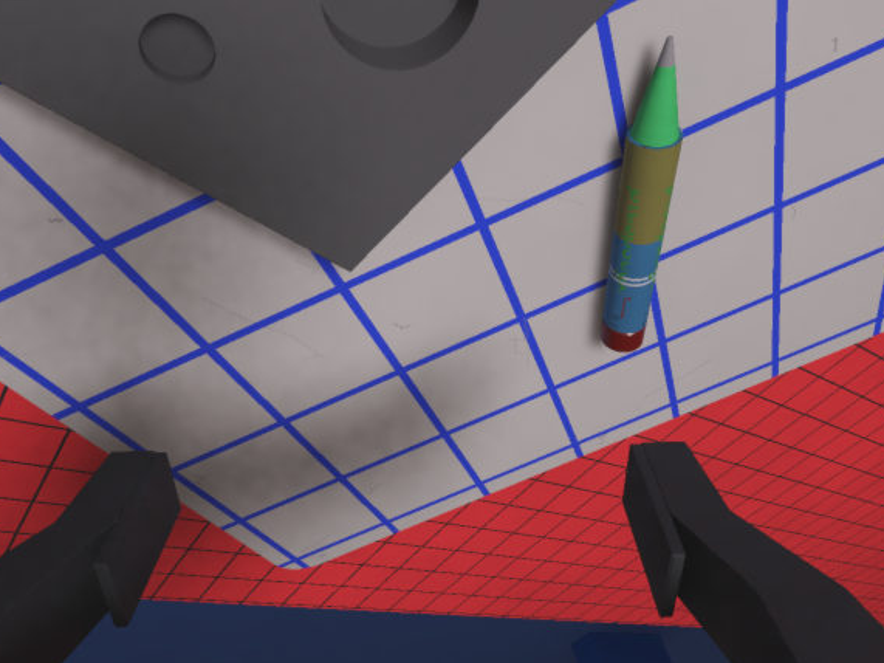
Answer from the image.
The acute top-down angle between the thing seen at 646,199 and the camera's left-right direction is 85°.
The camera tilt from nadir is 48°.
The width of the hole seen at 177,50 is 14mm.
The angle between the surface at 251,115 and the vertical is 90°.
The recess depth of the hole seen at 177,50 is 4mm.
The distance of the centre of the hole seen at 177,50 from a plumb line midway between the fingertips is 66mm.
